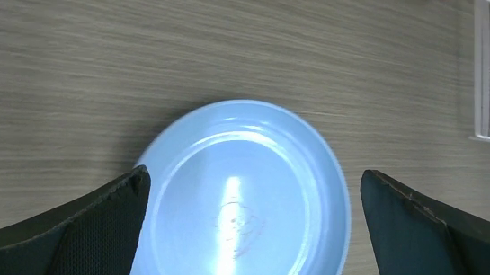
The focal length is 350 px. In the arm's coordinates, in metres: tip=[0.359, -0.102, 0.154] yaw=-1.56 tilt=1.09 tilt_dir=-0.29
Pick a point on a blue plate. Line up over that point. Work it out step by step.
Blue plate: pixel (242, 252)
Where the gripper would land: (170, 175)
Error right in the image ~ 0.060 m
Error up in the image ~ -0.063 m
Image right, in the arm's axes = (cos(yaw), sin(yaw)) = (cos(-1.56), sin(-1.56)) = (0.011, -1.000)
Image up, in the arm's axes = (-sin(yaw), cos(yaw)) = (1.000, 0.011)
Move = error right * image right + error up * image up = 0.060 * (0.011, -1.000) + (-0.063) * (1.000, 0.011) = (-0.062, -0.061) m
Goal = tip + move = (0.359, -0.102) + (-0.062, -0.061) = (0.297, -0.163) m
Length of the move = sqrt((-0.062)**2 + (-0.061)**2) = 0.087 m
Lined up before moving (within 0.02 m)? 0.087 >= 0.02, so no
